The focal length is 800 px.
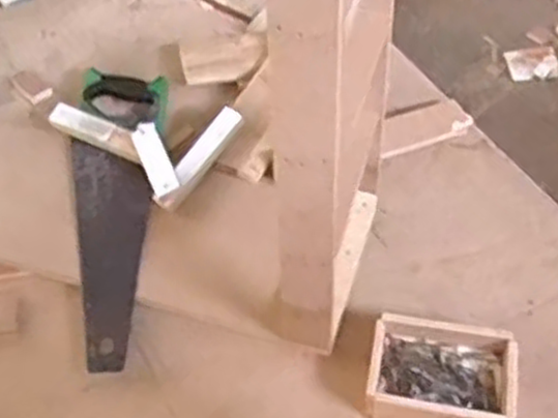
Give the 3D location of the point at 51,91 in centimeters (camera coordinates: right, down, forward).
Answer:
(-30.2, -15.6, 104.7)

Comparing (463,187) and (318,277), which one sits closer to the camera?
(318,277)

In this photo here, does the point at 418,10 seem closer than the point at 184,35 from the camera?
No

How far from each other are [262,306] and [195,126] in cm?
28.8

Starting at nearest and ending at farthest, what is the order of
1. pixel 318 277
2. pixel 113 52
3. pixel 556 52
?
pixel 318 277, pixel 113 52, pixel 556 52

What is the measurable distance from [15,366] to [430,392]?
411mm

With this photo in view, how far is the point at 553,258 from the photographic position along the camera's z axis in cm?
86.2

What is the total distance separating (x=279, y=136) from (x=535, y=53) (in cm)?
187.0

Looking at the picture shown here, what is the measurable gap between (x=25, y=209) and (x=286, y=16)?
519 mm

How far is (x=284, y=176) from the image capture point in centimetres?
62.9

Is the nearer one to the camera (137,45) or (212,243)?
(212,243)

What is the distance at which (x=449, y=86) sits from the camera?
88.90 inches

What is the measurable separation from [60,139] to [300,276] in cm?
43.7

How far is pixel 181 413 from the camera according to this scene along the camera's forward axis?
0.760m

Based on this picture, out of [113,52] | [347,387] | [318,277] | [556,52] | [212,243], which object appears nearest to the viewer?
[318,277]

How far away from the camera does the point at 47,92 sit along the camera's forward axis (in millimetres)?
1048

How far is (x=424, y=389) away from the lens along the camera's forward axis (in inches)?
29.70

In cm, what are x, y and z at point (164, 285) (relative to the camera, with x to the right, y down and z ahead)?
(-12.2, 8.1, 84.2)

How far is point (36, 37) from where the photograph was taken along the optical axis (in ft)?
3.840

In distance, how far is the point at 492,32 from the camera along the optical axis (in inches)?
92.99

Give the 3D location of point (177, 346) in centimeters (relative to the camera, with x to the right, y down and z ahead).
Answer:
(-10.3, 13.9, 80.4)

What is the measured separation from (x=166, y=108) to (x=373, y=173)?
0.308m

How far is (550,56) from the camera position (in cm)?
225.3
